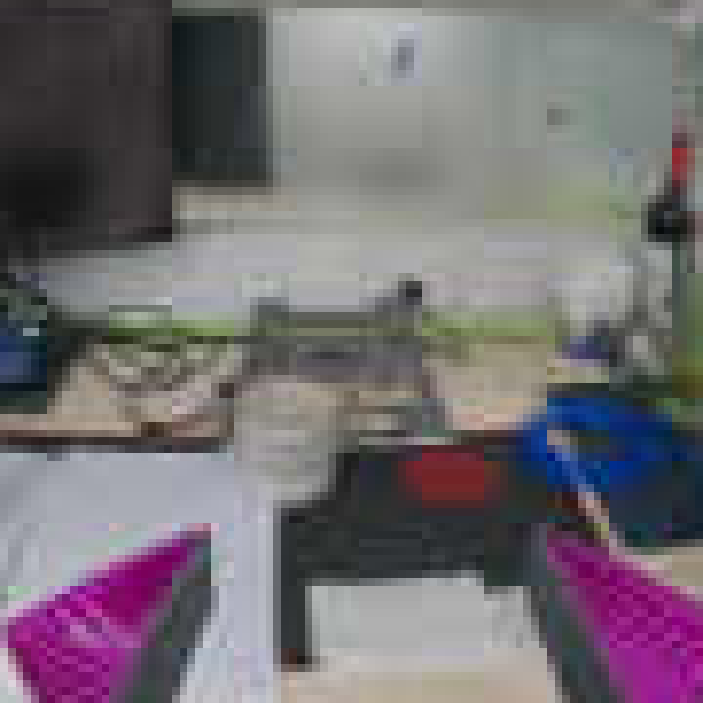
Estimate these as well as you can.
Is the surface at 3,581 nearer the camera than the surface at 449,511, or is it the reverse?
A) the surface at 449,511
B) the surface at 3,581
B
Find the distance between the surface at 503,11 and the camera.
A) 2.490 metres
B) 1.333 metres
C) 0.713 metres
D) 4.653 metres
C
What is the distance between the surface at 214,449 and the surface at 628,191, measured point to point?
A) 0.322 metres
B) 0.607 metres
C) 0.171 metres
B
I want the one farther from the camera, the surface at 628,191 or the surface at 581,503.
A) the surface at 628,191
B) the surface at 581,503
A
